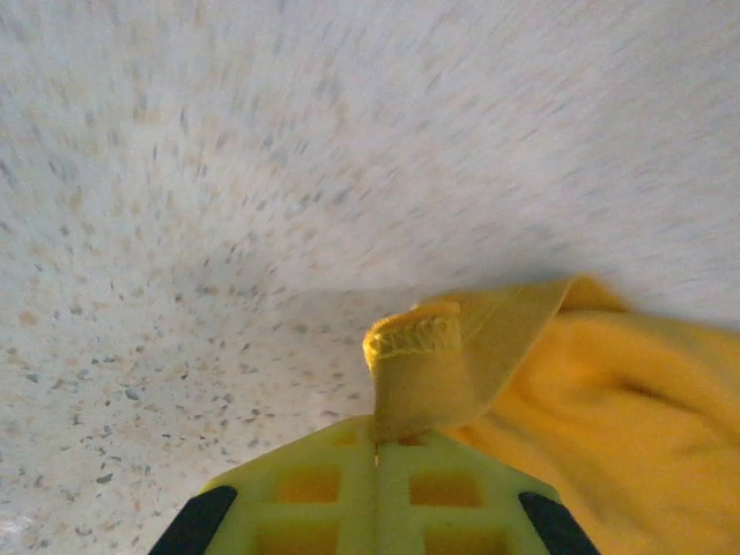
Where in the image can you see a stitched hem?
(415,338)

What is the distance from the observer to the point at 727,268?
216 mm

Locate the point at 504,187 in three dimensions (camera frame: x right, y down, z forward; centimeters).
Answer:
(5.3, -3.5, 17.8)

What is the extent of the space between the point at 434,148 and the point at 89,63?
11.5 cm

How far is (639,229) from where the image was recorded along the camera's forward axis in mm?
199

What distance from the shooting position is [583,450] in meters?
0.193

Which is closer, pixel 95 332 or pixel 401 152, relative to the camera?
pixel 95 332

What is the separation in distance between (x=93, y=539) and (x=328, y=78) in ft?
0.540

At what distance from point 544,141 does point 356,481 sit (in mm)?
163

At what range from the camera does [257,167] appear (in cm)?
14.9

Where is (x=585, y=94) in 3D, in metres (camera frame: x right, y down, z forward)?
(0.092, -0.078, 0.190)

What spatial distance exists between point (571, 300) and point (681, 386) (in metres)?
0.066

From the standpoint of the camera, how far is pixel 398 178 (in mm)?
164

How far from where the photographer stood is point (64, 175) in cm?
13.2

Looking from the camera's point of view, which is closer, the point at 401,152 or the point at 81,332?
the point at 81,332

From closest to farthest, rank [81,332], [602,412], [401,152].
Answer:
1. [81,332]
2. [401,152]
3. [602,412]

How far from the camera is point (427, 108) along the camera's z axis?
16.8 cm

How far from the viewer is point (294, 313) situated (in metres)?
0.152
